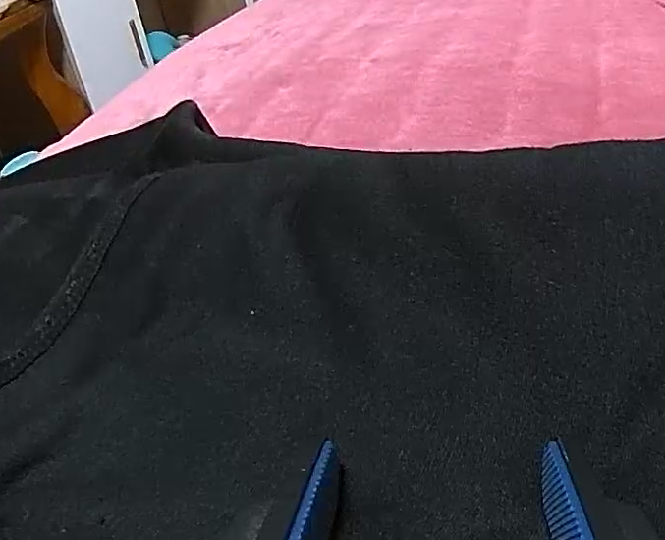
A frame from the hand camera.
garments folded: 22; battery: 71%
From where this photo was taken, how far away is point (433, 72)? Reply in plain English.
0.353 m.
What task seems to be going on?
handling or folding a garment
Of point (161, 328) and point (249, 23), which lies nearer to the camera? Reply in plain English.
Point (161, 328) is nearer.
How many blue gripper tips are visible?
two
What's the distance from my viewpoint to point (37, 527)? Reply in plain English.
0.138 m.
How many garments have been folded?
22 garments
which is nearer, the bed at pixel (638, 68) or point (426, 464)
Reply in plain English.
Point (426, 464) sits closer.
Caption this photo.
A gripper hovers over a black garment spread on a pink bed cover.
